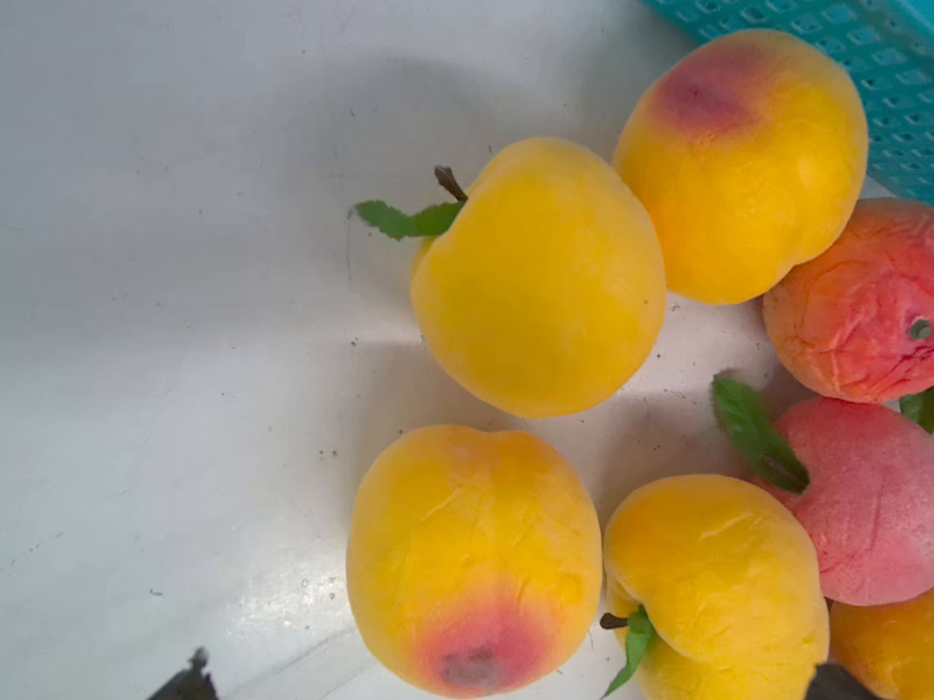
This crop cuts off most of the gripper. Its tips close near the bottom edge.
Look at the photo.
Relative to the gripper, the green leaf seen at (x=739, y=409) is on the right.
Aiming the end effector at the peach seen at (x=879, y=318) requires, in the camera image, a move up.
The estimated depth of the green leaf seen at (x=739, y=409) from the camera is 9.6 inches.
The horizontal offset in the image from the tool tip to the peach seen at (x=879, y=318) is 5.1 inches right.
Depth-wise, along the approach, the peach seen at (x=879, y=318) lies in front of the fingers by 4.6 inches.
